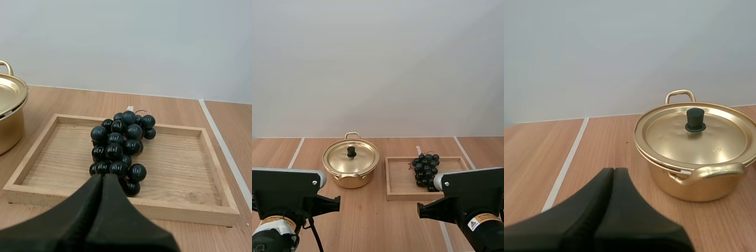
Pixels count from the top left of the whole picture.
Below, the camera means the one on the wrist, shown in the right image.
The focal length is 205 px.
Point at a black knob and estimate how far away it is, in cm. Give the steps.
Location: (694, 119)
Opposite edges: (695, 107), (695, 132)
Span in pixels = 132 - 107 = 25 px
True span: about 3.3 cm
Depth = focal length * true span / span in pixels = 205 * 3.3 / 25 = 27.1 cm
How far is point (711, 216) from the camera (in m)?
0.25
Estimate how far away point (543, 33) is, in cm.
41.0
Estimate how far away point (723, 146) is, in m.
0.24
